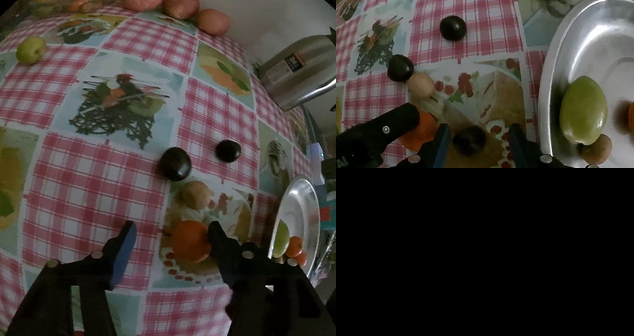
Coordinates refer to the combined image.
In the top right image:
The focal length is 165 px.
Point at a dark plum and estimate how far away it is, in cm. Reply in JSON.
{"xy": [469, 140], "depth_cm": 11.8}
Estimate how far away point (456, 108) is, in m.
0.147
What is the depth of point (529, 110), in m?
0.133
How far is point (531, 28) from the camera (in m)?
0.148
